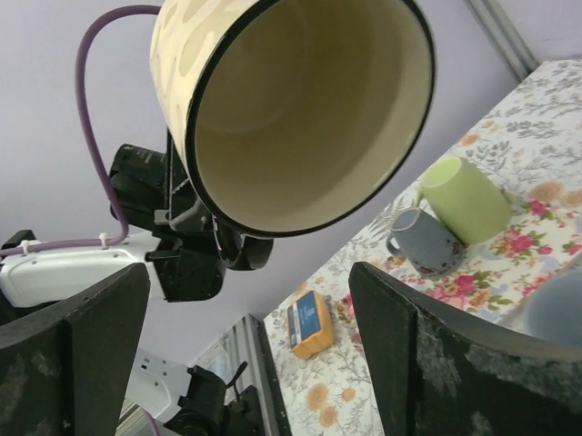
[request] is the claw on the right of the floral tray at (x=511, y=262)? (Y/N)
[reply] N.
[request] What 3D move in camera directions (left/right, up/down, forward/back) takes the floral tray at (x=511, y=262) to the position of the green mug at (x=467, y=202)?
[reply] Left: 0.036 m; up: 0.074 m; forward: 0.031 m.
